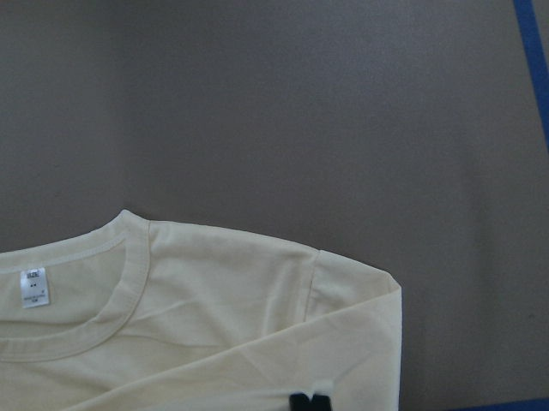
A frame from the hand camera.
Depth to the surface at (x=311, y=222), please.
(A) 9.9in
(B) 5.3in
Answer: A
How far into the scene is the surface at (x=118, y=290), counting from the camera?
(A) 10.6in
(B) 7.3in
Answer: A
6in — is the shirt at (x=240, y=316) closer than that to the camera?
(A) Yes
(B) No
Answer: B
